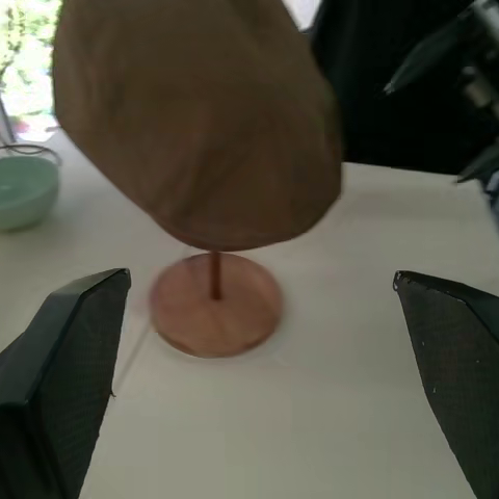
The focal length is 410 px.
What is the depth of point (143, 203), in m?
0.271
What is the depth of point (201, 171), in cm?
25.9
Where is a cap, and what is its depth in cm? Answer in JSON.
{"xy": [199, 114], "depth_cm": 25.0}
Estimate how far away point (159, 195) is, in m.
0.266
